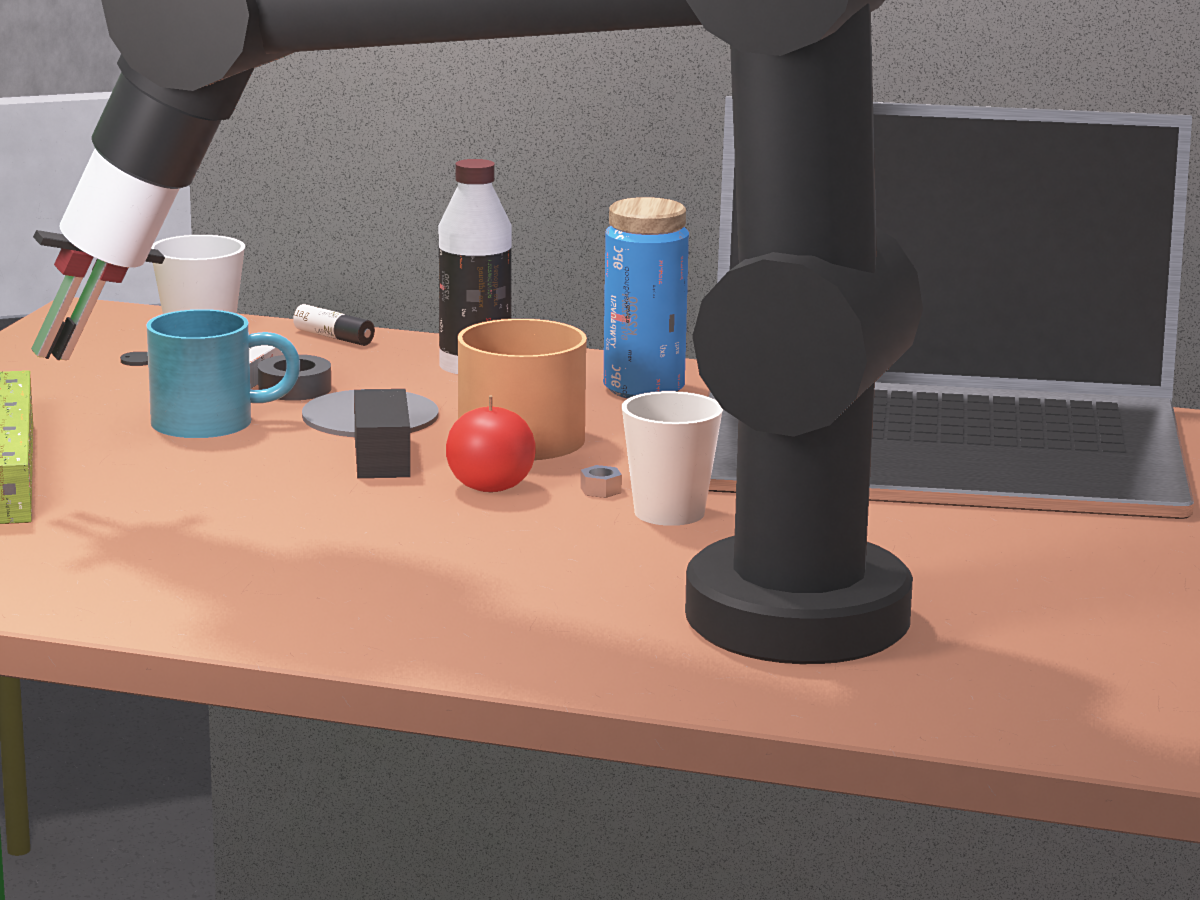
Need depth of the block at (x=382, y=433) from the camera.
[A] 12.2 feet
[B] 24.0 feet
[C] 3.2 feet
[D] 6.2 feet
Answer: D
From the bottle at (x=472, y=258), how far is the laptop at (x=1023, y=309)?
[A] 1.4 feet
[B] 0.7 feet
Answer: A
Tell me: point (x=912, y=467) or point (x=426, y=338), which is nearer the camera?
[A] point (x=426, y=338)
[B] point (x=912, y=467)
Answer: B
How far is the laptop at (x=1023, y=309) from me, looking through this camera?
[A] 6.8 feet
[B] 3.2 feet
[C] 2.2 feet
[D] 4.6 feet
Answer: A
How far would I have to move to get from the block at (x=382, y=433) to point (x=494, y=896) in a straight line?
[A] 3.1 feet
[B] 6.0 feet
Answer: A
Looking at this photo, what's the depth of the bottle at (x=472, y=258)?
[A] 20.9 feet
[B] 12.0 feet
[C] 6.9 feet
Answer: C
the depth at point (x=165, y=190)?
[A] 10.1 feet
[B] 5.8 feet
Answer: B
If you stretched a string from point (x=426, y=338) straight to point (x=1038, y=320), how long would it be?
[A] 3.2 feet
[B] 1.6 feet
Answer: B
